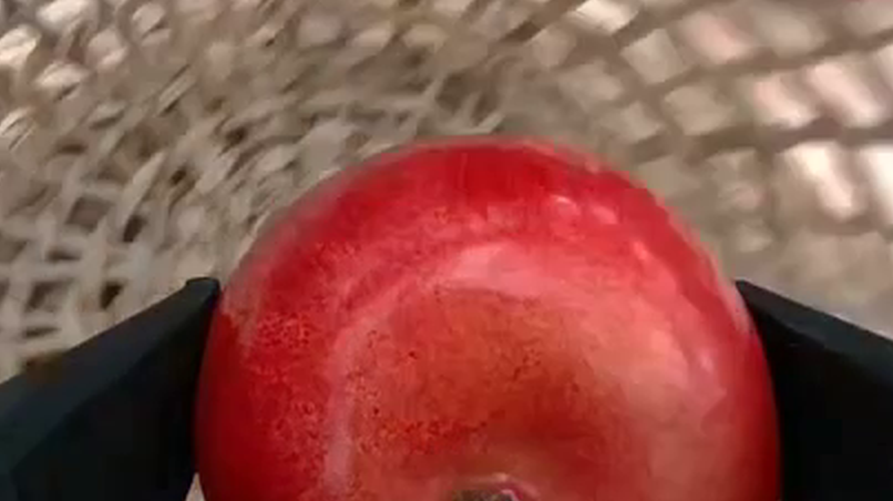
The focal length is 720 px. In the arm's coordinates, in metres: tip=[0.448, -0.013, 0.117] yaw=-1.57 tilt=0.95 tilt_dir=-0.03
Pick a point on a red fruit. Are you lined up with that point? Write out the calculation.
Red fruit: at (484, 413)
Going straight down, the gripper lands at: (479, 306)
Offset right in the image ≈ -0.004 m
Offset up in the image ≈ -0.023 m
Image right, in the arm's axes = (cos(yaw), sin(yaw)) = (cos(-1.57), sin(-1.57)) = (0.001, -1.000)
Image up, in the arm's axes = (-sin(yaw), cos(yaw)) = (1.000, 0.001)
Move = offset right · image right + offset up · image up = -0.004 · (0.001, -1.000) + (-0.023) · (1.000, 0.001) = (-0.023, 0.004) m
Target = tip + move = (0.448, -0.013) + (-0.023, 0.004) = (0.425, -0.009) m
Distance to move = √((-0.023)² + 0.004²) = 0.023 m
Lined up (within 0.02 m)? 0.023 ≥ 0.02, so no
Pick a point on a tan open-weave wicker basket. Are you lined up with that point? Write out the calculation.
Tan open-weave wicker basket: at (78, 21)
Going straight down, the gripper lands at: (479, 306)
Offset right in the image ≈ -0.113 m
Offset up in the image ≈ 0.123 m
Image right, in the arm's axes = (cos(yaw), sin(yaw)) = (cos(-1.57), sin(-1.57)) = (0.001, -1.000)
Image up, in the arm's axes = (-sin(yaw), cos(yaw)) = (1.000, 0.001)
Move = offset right · image right + offset up · image up = -0.113 · (0.001, -1.000) + 0.123 · (1.000, 0.001) = (0.123, 0.113) m
Target = tip + move = (0.448, -0.013) + (0.123, 0.113) = (0.571, 0.100) m
Distance to move = √(0.123² + 0.113²) = 0.167 m
Lined up (within 0.02 m)? 0.167 ≥ 0.02, so no
